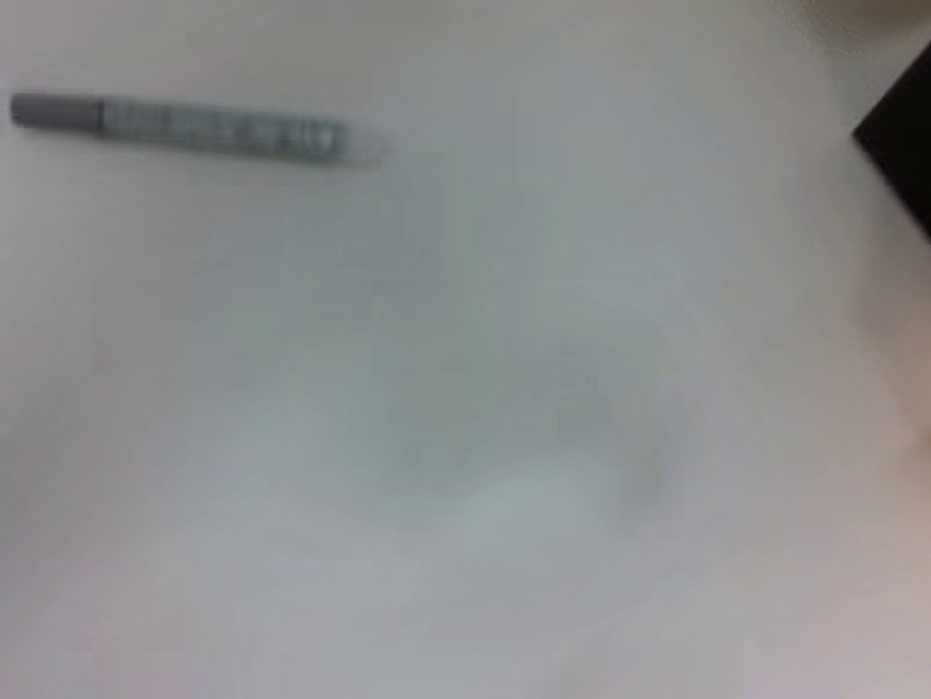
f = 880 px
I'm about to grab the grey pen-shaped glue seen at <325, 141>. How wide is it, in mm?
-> 14 millimeters
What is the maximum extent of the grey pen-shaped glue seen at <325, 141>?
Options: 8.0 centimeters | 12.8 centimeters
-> 12.8 centimeters
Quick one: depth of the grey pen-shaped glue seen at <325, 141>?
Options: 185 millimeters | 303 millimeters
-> 303 millimeters
